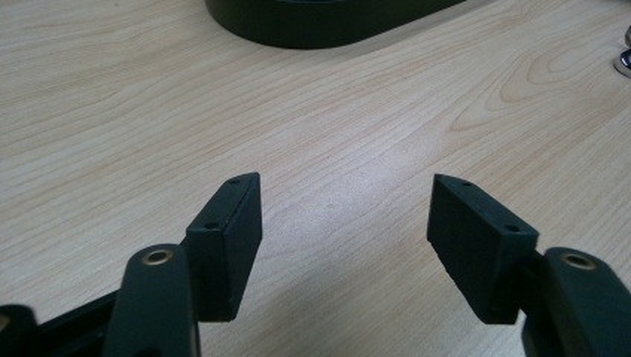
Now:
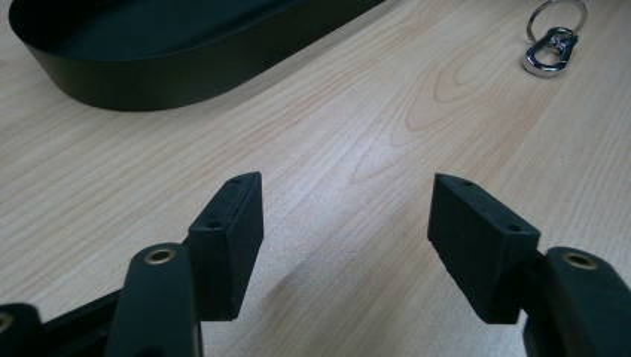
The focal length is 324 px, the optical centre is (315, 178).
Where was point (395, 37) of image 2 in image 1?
[496, 24]
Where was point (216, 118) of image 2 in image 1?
[341, 63]
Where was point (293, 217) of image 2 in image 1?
[403, 145]
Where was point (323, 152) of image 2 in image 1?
[429, 103]
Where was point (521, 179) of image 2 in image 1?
[597, 153]
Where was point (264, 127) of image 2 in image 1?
[380, 76]
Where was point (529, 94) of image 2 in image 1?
[616, 90]
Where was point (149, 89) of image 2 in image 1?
[295, 29]
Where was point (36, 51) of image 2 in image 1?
out of view
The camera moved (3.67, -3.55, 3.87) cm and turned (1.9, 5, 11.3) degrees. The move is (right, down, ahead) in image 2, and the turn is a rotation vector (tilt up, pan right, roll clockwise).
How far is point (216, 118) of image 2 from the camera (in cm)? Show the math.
In image 1: (341, 63)
Lens distortion: small
With the camera's turn undone = (341, 63) rotated by (-1.9, -5, -11.3) degrees = (291, 75)
Parallax in x = 291 - 216 = 75 px
Pixels from centre = 291 - 315 = -24 px
Depth = (focal length * move right - pixels from centre * move ahead) / parallax = (324 * 3.67 - (-24) * 3.87) / 75 = (1189.08 - (-92.88)) / 75 = 1281.96 / 75 = 17.1 cm
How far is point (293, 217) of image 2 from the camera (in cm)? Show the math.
In image 1: (403, 145)
Lens distortion: small
With the camera's turn undone = (403, 145) rotated by (-1.9, -5, -11.3) degrees = (366, 143)
Parallax in y = 143 - 217 = -74 px
Pixels from centre = 143 - 178 = -35 px
Depth = (focal length * move down - pixels from centre * move ahead) / parallax = (324 * (-3.55) - (-35) * 3.87) / (-74) = (-1150.2 - (-135.45)) / (-74) = -1014.75 / (-74) = 13.7 cm
